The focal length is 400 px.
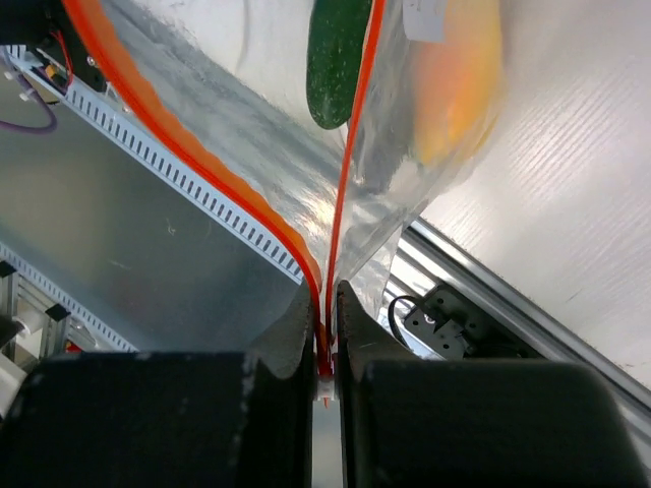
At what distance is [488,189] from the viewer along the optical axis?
1.104 feet

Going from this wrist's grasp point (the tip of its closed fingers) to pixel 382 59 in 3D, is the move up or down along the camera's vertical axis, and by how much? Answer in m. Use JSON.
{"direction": "up", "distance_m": 0.164}

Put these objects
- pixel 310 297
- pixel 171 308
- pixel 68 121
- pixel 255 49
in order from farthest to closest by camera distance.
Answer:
pixel 171 308
pixel 68 121
pixel 255 49
pixel 310 297

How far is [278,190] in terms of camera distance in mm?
414

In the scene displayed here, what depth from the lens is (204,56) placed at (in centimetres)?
37.5

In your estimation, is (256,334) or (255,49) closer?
(255,49)

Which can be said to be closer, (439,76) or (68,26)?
(439,76)

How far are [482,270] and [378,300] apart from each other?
4.44 inches

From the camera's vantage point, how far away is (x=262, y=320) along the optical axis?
0.512 metres

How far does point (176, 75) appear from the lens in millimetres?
396

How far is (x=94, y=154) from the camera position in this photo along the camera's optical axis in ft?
1.590

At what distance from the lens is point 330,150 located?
0.373 m

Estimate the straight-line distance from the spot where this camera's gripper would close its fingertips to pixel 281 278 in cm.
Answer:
32.4

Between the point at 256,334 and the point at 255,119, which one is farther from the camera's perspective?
the point at 256,334

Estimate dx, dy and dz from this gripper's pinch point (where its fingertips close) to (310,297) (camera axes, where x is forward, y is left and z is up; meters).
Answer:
(-0.016, 0.005, 0.000)

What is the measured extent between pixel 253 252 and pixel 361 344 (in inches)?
15.16

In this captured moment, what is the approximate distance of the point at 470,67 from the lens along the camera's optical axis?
293 mm

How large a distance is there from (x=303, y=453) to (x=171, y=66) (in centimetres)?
40.6

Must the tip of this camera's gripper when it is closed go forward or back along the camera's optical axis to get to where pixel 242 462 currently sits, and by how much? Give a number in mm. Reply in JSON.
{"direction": "back", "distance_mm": 107}

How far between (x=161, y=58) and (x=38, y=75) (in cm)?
18.2

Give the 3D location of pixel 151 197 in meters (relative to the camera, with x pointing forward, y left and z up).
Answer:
(0.484, 0.219, 0.060)

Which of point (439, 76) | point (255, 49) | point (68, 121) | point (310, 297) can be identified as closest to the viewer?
point (310, 297)

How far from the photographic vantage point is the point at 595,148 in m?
0.294

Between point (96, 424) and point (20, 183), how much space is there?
2.252 feet

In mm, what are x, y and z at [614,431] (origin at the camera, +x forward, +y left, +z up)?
(31, -22, -15)

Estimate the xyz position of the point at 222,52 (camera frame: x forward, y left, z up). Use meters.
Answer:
(0.367, 0.100, 0.181)

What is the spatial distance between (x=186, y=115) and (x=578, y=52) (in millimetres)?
351
